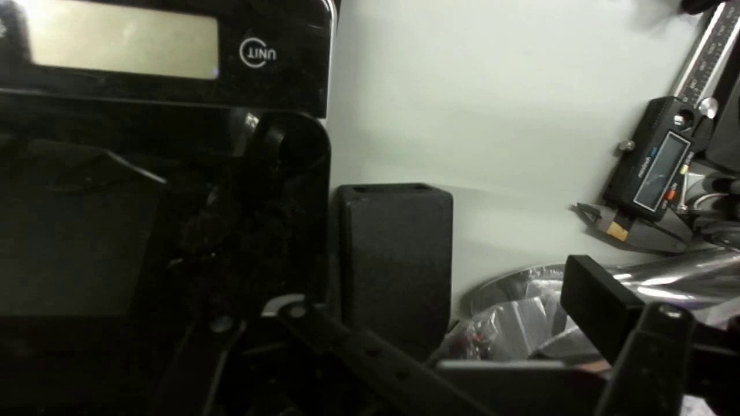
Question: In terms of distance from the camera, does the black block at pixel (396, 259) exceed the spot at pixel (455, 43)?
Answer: Nope

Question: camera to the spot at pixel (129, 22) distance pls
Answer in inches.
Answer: About 5.8 in from the camera.

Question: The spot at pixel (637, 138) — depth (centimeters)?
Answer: About 22.4 cm.

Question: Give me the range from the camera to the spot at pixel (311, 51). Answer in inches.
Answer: Around 6.5 in.

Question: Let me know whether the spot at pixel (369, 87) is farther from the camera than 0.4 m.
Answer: Nope

